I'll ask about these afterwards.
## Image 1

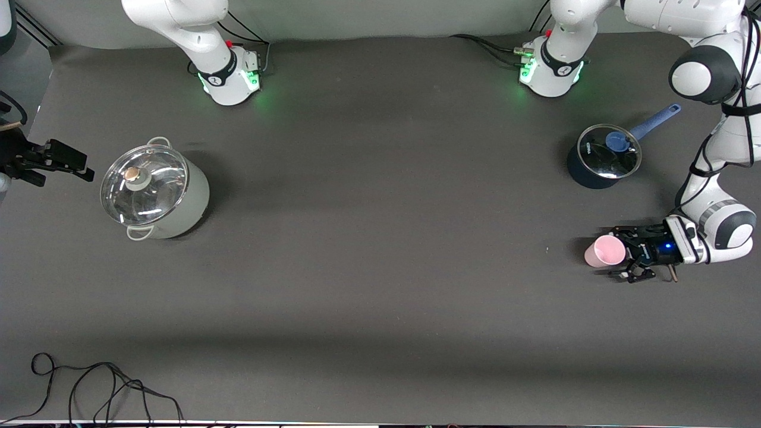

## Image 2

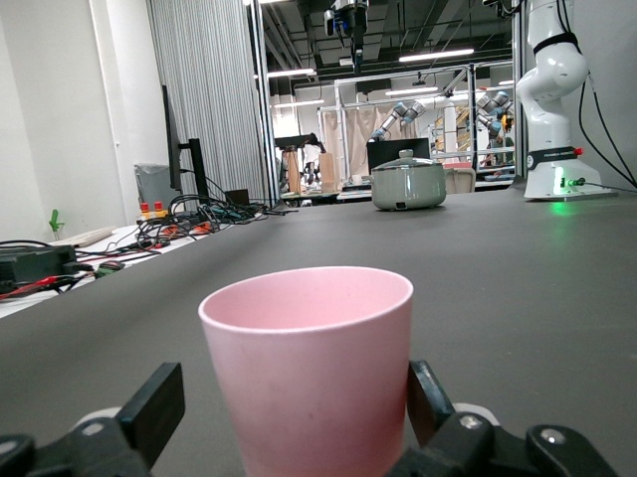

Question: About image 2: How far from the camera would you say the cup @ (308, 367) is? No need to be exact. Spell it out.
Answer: Eleven centimetres.

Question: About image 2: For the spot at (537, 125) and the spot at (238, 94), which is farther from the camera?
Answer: The spot at (238, 94).

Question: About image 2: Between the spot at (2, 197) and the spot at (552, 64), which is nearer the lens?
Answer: The spot at (552, 64).

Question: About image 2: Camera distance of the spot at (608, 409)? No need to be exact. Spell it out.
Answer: Eighteen centimetres.

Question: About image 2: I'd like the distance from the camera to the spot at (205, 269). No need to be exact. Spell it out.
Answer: Sixty-one centimetres.

